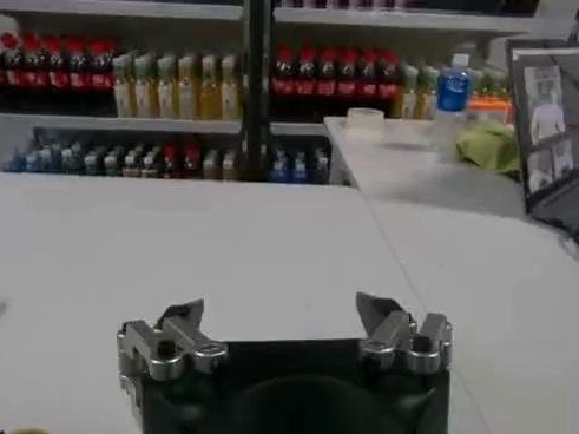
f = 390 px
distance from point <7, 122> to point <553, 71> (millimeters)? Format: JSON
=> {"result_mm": 1534}
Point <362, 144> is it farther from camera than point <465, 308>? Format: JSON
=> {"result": true}
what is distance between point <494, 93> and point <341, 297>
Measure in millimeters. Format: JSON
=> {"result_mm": 1281}
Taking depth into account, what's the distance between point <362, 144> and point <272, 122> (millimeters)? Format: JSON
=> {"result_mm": 466}
